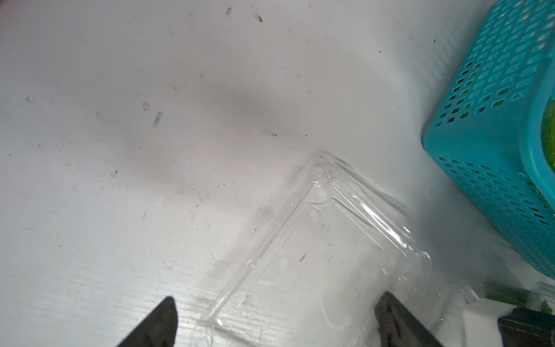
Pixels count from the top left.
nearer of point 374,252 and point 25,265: point 25,265
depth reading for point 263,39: 19 cm
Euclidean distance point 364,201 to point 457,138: 9 cm
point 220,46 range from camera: 18 cm
